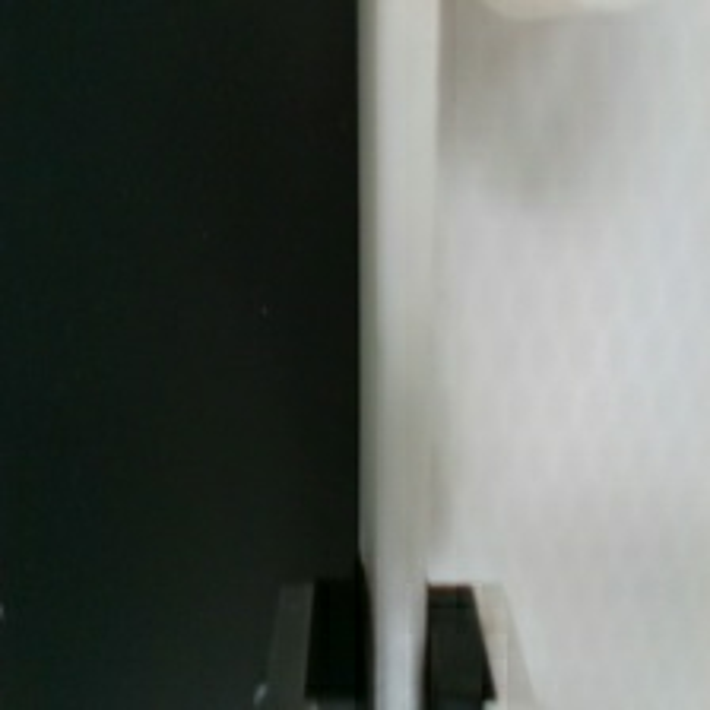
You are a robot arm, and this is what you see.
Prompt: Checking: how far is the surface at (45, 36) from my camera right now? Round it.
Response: Roughly 11 cm from the viewpoint.

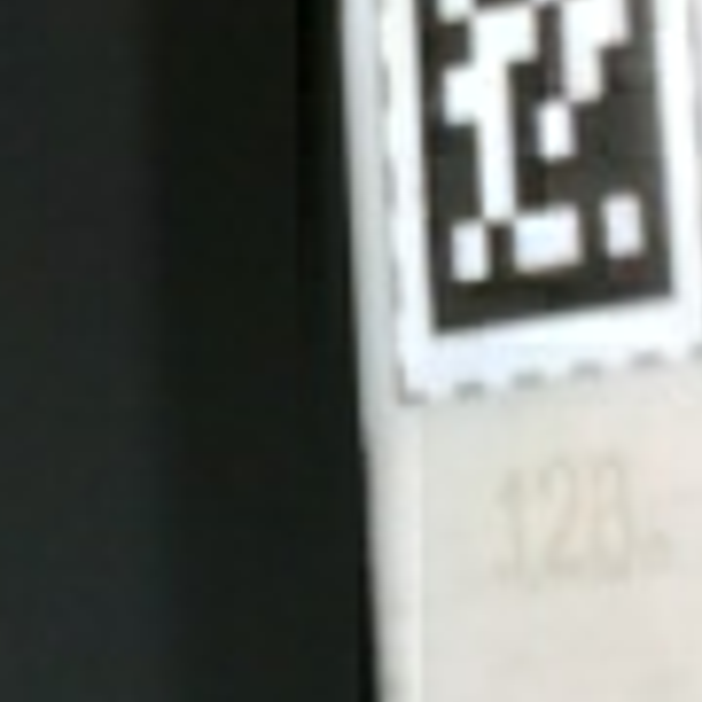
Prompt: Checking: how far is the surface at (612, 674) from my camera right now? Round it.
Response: Roughly 10 cm from the viewpoint.

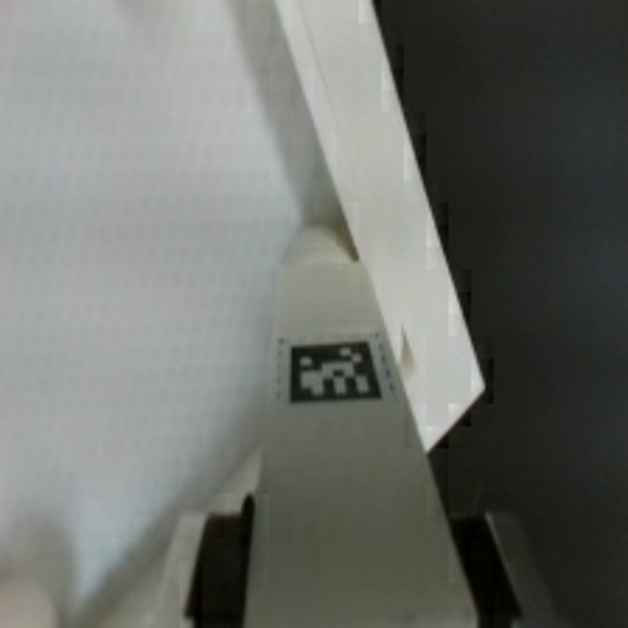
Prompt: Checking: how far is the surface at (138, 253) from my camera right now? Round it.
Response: Roughly 18 cm from the viewpoint.

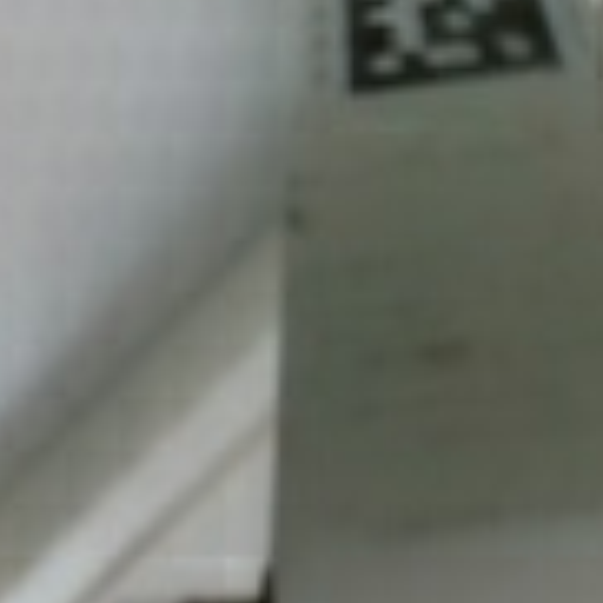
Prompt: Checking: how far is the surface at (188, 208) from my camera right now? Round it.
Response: Roughly 20 cm from the viewpoint.

